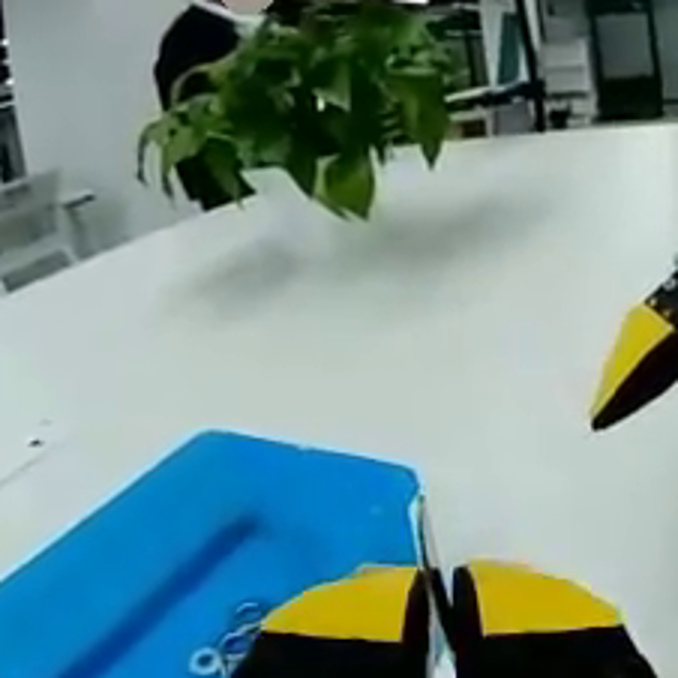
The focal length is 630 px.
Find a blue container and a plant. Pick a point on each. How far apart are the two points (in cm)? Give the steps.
Blue container: pixel (85, 640), depth ≈ 20.4 cm
Plant: pixel (313, 100), depth ≈ 64.6 cm
Difference in the image plane ≈ 34.3 cm
Depth difference = 64.6 - 20.4 = 44.2 cm
Straight-line distance = √(difference in the image plane² + depth difference²) = √(34.3² + 44.2²) = 55.9 cm
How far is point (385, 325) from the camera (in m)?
0.536
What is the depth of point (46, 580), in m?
0.196
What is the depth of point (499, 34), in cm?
199.4
